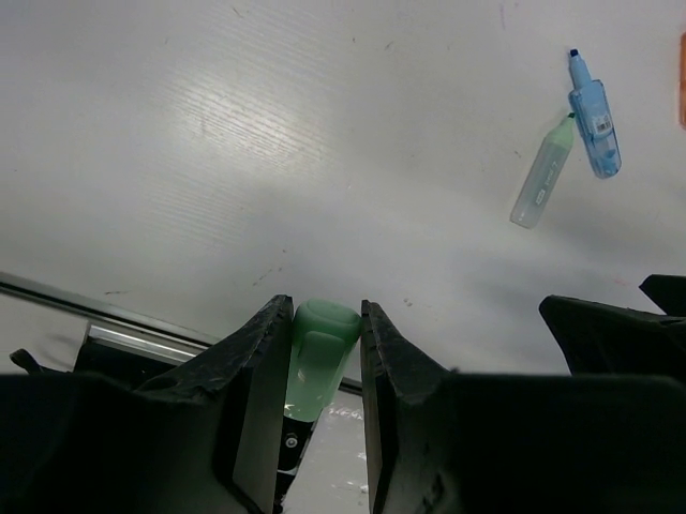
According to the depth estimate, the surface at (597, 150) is 36.4 cm from the camera.
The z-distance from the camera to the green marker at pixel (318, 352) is 13.8 cm.
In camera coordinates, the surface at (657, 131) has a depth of 38.0 cm.
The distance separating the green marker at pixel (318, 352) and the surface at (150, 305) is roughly 25.2 cm.
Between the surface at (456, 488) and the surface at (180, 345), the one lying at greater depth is the surface at (180, 345).
